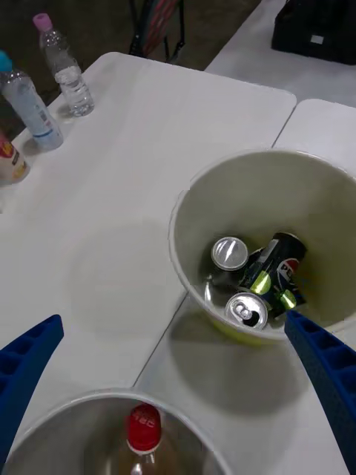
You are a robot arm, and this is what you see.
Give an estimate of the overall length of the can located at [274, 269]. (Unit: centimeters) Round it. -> Around 10cm.
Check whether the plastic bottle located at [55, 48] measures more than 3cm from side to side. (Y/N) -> Y.
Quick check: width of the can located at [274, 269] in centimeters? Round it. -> Around 5cm.
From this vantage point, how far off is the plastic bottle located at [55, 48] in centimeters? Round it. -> Around 63cm.
